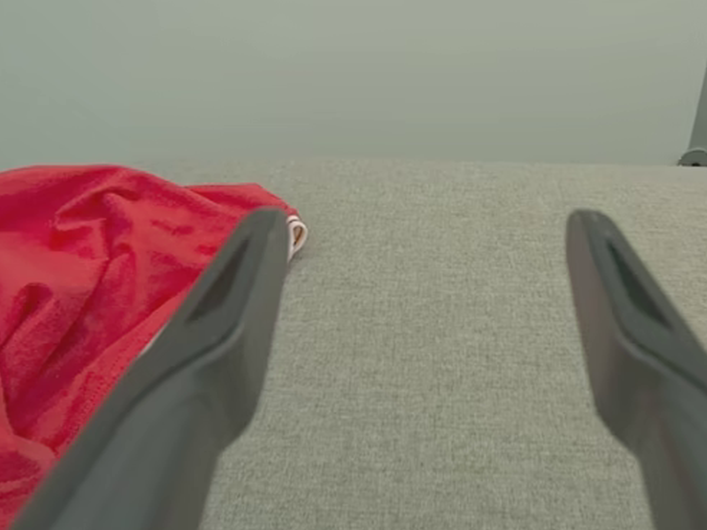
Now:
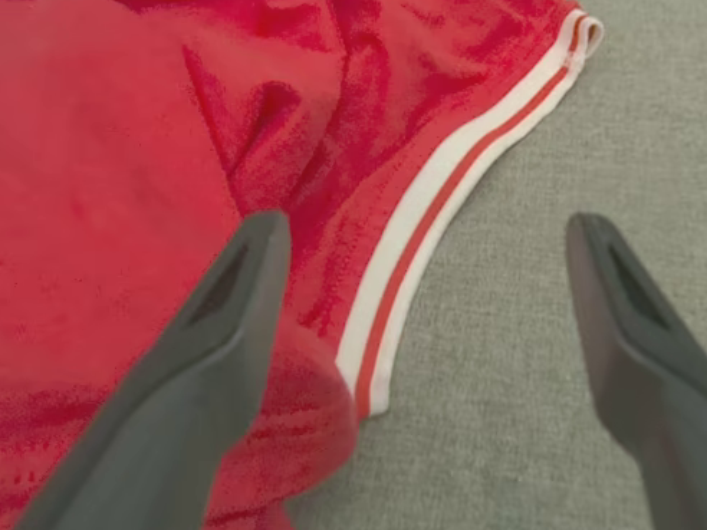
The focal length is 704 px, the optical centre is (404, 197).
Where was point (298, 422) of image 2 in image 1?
[10, 489]
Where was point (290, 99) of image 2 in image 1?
[47, 294]
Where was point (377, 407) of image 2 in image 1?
hidden
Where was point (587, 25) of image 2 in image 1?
[293, 226]
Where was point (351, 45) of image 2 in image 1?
[113, 252]
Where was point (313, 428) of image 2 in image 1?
[23, 492]
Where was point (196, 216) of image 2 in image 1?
out of view
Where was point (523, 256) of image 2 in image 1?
hidden
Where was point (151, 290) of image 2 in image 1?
out of view
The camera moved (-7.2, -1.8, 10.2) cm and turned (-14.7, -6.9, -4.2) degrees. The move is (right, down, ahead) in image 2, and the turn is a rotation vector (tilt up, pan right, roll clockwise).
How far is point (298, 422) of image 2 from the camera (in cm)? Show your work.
Match in image 1: (10, 489)
Lens distortion: small
With the camera's turn undone = (10, 489) rotated by (14.7, 6.9, 4.2) degrees = (123, 261)
Parallax in x = 123 - 298 = -175 px
Pixels from centre = 123 - 404 = -281 px
Depth = (focal length · move right - pixels from centre · move ahead) / parallax = (704 · (-7.2) - (-281) · 10.2) / (-175) = (-5068.8 - (-2866.2)) / (-175) = -2202.6 / (-175) = 12.6 cm
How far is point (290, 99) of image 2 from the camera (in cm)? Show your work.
Match in image 1: (47, 294)
Lens distortion: small
With the camera's turn undone = (47, 294) rotated by (14.7, 6.9, 4.2) degrees = (148, 90)
Parallax in x = 148 - 290 = -142 px
Pixels from centre = 148 - 404 = -256 px
Depth = (focal length · move right - pixels from centre · move ahead) / parallax = (704 · (-7.2) - (-256) · 10.2) / (-142) = (-5068.8 - (-2611.2)) / (-142) = -2457.6 / (-142) = 17.3 cm
